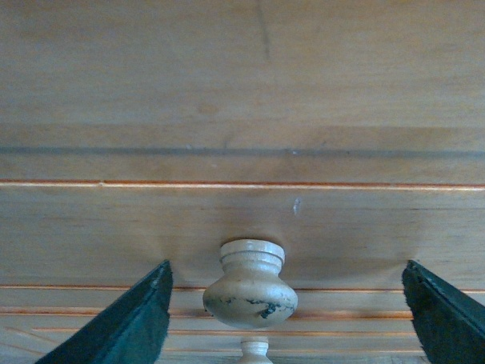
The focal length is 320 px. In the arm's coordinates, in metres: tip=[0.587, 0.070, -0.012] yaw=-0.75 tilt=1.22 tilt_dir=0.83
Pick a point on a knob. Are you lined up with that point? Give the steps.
Knob: pixel (250, 294)
Where the gripper would land if lowered vertically: (281, 267)
Gap right in the image ≈ -0.008 m
Gap up in the image ≈ -0.017 m
Image right, in the arm's axes = (cos(yaw), sin(yaw)) = (cos(-0.75), sin(-0.75)) = (0.732, -0.682)
Image up, in the arm's axes = (-sin(yaw), cos(yaw)) = (0.682, 0.732)
Move = gap right · image right + gap up · image up = -0.008 · (0.732, -0.682) + (-0.017) · (0.682, 0.732) = (-0.017, -0.007) m
New position = tip + move = (0.587, 0.070) + (-0.017, -0.007) = (0.570, 0.063) m
Length of the move = √((-0.017)² + (-0.007)²) = 0.018 m
Lined up (within 0.02 m)? 0.018 < 0.02, so yes
